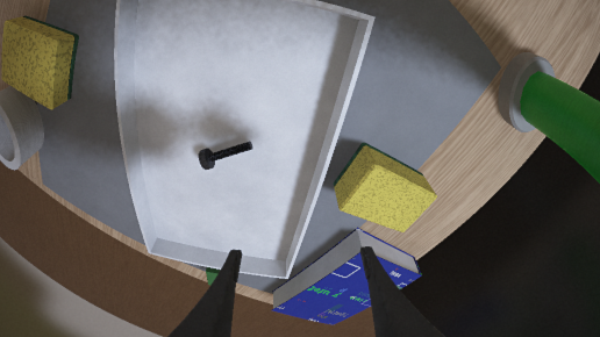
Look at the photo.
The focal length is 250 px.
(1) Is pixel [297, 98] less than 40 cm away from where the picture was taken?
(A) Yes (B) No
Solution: A
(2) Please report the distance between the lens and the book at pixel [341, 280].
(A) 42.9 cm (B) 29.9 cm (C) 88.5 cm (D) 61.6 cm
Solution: B
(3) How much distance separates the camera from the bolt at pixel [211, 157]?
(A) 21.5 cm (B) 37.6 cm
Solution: A
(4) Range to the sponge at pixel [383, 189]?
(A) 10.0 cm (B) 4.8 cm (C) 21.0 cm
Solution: C
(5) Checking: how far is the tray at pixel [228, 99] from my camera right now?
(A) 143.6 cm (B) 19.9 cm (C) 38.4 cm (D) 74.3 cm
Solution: B
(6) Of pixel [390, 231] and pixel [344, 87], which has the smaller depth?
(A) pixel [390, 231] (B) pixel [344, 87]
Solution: B
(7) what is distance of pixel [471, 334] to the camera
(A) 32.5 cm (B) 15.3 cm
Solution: A
